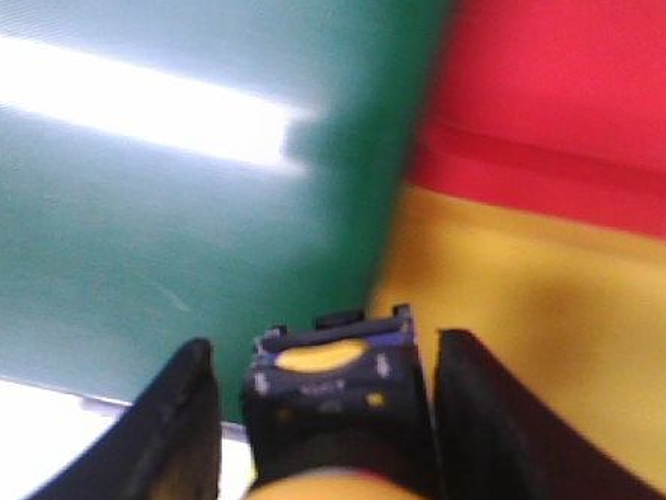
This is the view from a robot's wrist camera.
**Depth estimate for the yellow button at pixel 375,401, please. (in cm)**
It's roughly 11.2cm from the lens.

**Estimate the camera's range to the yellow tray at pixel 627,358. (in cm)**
Maybe 28.4cm.

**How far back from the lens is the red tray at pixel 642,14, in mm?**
265mm.

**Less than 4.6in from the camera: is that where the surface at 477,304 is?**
nope

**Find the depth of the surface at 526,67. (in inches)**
Maybe 10.6in.

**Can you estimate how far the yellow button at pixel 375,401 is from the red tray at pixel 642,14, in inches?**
I'd say 8.5in.

